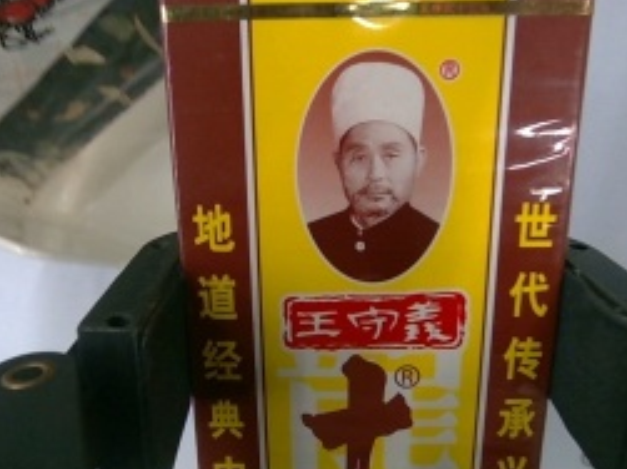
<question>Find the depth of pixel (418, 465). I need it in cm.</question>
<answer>I'd estimate 8.4 centimeters.</answer>
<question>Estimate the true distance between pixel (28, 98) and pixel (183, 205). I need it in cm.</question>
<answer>I get 16.1 centimeters.</answer>
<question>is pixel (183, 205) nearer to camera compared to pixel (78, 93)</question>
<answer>Yes</answer>
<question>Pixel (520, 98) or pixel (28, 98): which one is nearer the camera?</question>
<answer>Pretty sure it's pixel (520, 98).</answer>
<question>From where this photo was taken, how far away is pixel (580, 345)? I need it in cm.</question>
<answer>It's about 7.5 centimeters away.</answer>
